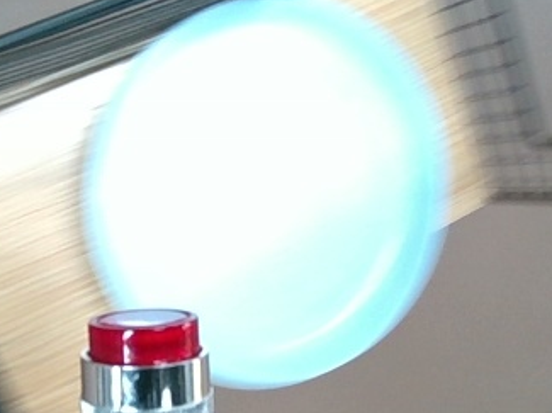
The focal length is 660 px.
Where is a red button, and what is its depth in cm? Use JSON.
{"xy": [136, 335], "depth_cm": 13.5}
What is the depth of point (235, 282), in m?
0.34
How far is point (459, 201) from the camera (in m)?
0.41
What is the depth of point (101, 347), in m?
0.14
